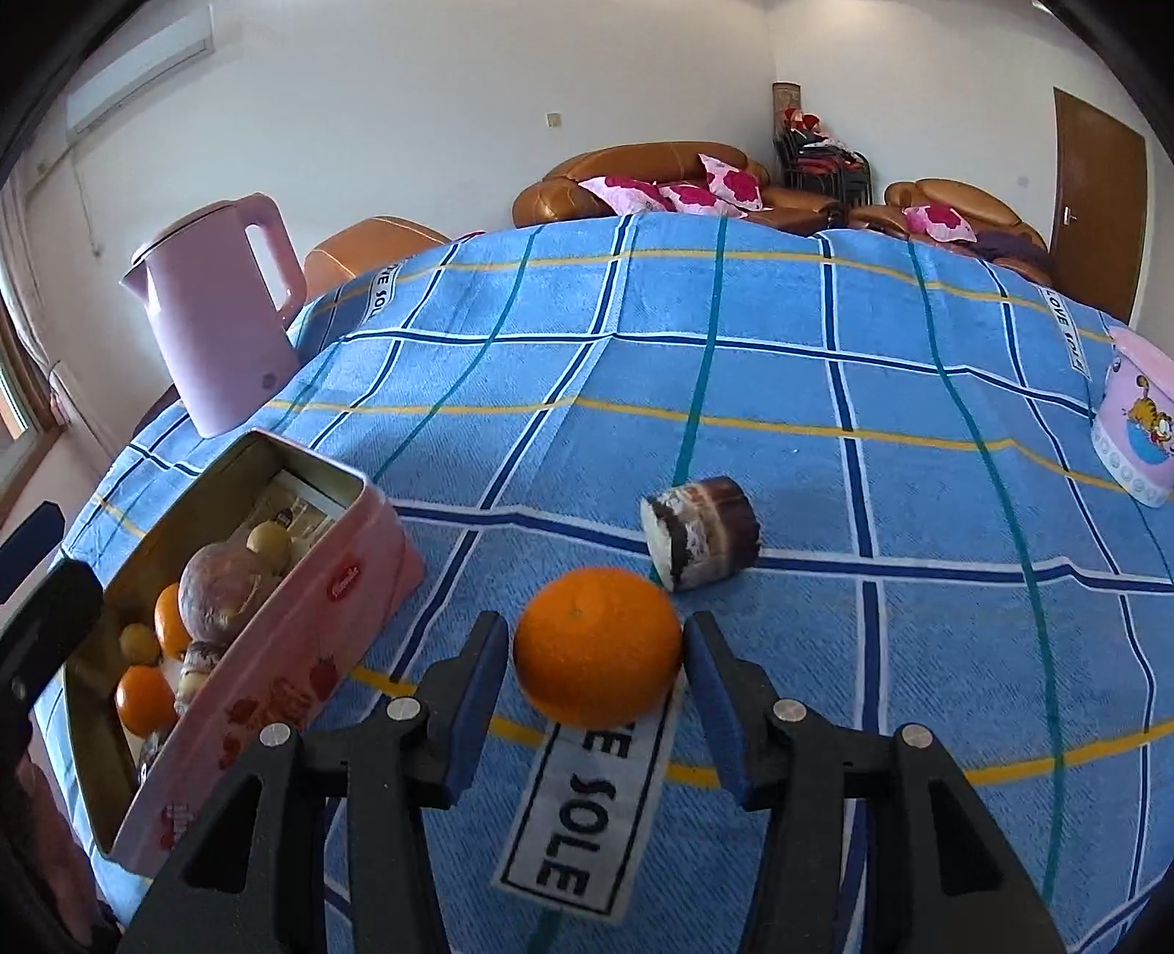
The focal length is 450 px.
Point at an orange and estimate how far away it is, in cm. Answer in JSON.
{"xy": [596, 641], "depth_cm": 10.5}
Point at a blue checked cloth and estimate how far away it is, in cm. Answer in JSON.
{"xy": [955, 571], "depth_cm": 12.8}
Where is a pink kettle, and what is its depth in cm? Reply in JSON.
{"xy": [230, 356], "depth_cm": 29.7}
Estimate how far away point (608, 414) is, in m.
0.22
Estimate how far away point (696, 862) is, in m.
0.09
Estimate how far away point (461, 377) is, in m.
0.28
